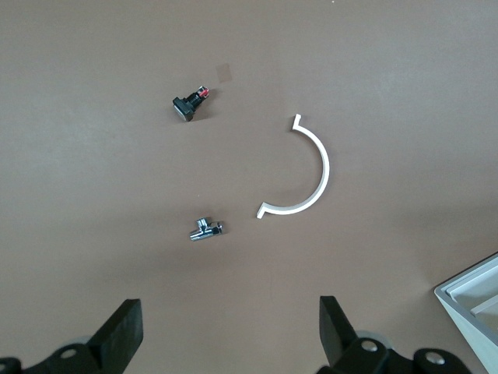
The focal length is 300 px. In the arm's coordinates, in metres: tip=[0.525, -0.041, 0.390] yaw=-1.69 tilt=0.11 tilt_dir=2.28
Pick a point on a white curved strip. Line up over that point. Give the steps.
White curved strip: at (267, 208)
Going straight down, the gripper lands at: (261, 187)
Offset right in the image: about 0.009 m
Offset up in the image: about -0.035 m
Image right, in the arm's axes = (cos(yaw), sin(yaw)) = (cos(-1.69), sin(-1.69)) = (-0.119, -0.993)
Image up, in the arm's axes = (-sin(yaw), cos(yaw)) = (0.993, -0.119)
Move = offset right * image right + offset up * image up = 0.009 * (-0.119, -0.993) + (-0.035) * (0.993, -0.119) = (-0.036, -0.005) m
Goal = tip + move = (0.525, -0.041) + (-0.036, -0.005) = (0.489, -0.046) m
Distance to move = sqrt((-0.036)^2 + (-0.005)^2) = 0.036 m
Lined up before moving (within 0.02 m)? 0.036 >= 0.02, so no
